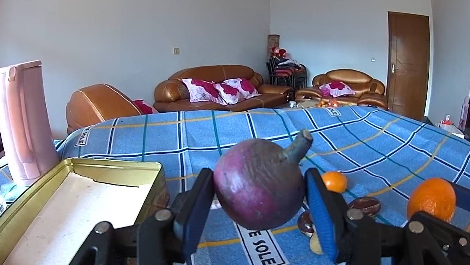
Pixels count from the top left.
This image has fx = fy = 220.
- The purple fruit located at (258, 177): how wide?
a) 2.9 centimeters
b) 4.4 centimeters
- b) 4.4 centimeters
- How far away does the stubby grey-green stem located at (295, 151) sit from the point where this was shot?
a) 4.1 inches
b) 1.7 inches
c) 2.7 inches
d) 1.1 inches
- a) 4.1 inches
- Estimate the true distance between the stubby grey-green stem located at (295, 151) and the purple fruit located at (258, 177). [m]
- 0.023 meters
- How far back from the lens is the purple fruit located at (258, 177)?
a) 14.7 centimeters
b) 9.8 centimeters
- b) 9.8 centimeters
